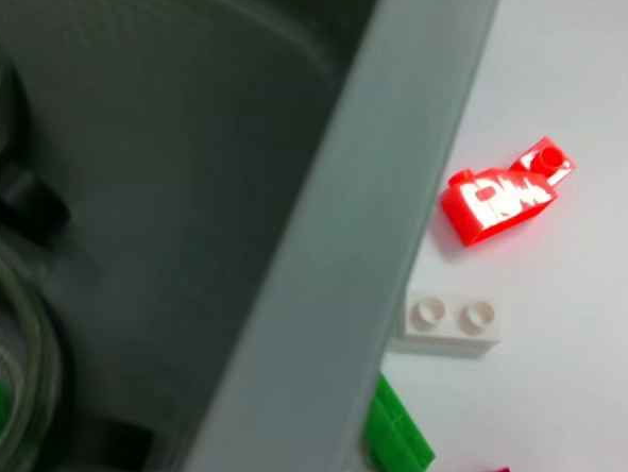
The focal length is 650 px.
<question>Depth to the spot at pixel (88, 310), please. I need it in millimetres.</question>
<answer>201 millimetres.</answer>
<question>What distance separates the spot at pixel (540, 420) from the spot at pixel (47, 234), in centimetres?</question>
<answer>16.2 centimetres.</answer>
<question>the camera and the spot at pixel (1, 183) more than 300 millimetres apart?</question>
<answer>No.</answer>
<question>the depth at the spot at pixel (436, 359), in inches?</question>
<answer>8.3 inches.</answer>
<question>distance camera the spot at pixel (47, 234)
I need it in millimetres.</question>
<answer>191 millimetres.</answer>
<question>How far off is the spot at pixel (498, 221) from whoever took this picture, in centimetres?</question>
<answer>21.7 centimetres.</answer>
